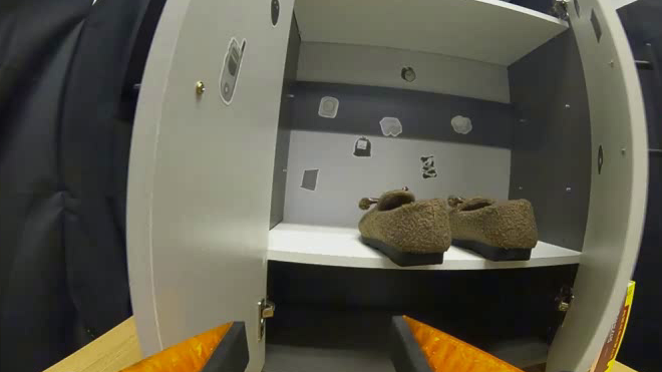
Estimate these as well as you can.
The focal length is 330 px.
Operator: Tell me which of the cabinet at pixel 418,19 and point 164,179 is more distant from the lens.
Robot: The cabinet at pixel 418,19.
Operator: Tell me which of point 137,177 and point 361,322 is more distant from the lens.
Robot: Point 361,322.
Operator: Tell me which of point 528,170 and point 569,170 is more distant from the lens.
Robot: Point 528,170.
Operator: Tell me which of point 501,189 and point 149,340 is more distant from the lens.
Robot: Point 501,189.
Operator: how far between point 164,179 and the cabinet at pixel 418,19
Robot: 60.8 centimeters.
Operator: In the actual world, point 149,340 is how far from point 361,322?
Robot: 52.8 centimeters.
